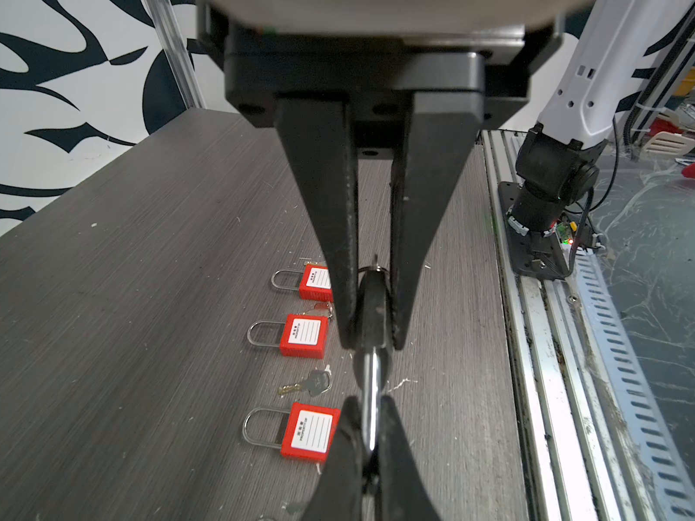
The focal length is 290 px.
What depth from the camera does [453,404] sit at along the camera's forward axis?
0.288 m

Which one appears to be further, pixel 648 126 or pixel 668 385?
pixel 648 126

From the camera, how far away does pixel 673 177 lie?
507 mm

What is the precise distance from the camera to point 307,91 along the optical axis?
78 millimetres

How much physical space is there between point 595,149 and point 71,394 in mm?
614

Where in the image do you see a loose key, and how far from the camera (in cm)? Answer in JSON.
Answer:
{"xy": [311, 383], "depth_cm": 30.5}

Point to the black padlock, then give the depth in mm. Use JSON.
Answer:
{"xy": [374, 307], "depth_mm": 94}

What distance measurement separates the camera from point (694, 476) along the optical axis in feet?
0.778

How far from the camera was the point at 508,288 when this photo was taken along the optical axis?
1.214 ft

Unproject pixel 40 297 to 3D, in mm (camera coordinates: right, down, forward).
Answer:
(-374, 41, 386)

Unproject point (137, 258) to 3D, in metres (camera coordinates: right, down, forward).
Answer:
(-0.289, -0.004, 0.424)

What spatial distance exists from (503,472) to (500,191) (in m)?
0.399

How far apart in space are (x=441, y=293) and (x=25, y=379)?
1.487ft

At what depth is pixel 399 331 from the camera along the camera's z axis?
0.337ft

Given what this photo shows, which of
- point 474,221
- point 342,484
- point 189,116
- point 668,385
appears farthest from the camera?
point 189,116

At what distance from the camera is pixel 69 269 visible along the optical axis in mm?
413

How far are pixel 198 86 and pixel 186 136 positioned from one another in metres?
0.200

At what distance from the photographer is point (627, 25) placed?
0.242 meters

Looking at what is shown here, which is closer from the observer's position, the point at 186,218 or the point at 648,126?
the point at 186,218
